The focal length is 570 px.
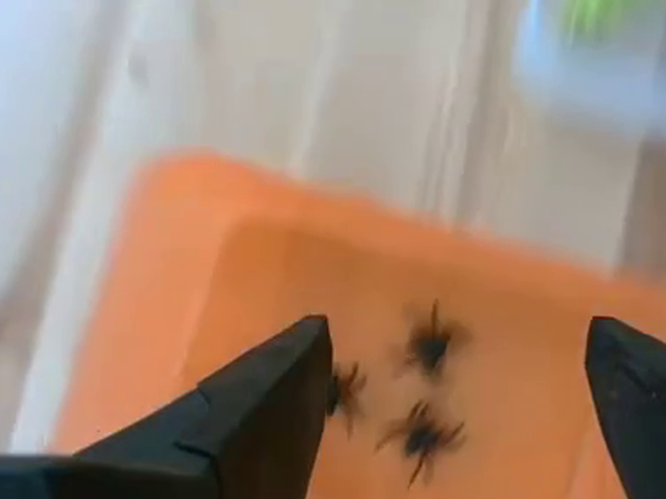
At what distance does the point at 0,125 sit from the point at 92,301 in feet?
0.26

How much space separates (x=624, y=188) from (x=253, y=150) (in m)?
0.15

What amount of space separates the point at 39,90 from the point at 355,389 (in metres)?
0.17

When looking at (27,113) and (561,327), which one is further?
(27,113)

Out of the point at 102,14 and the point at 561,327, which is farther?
the point at 102,14

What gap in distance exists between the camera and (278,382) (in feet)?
0.25

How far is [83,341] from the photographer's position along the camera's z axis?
237 millimetres

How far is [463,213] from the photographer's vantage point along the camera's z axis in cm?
22.7

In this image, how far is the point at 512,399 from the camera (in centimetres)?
22.1

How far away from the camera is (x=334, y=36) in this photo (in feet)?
0.77

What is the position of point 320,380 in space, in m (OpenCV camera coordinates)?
(-0.002, 0.022, 0.096)

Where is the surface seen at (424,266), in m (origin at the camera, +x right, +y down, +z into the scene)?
(0.037, 0.007, 0.227)

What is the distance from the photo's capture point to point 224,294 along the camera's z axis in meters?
0.23

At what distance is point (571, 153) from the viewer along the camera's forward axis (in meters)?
0.22

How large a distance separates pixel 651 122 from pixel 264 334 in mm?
181

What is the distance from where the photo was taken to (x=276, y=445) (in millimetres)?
76

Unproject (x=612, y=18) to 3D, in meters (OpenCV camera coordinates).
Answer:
(0.117, -0.097, 0.223)

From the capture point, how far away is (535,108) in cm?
22.5

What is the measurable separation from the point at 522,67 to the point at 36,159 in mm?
199
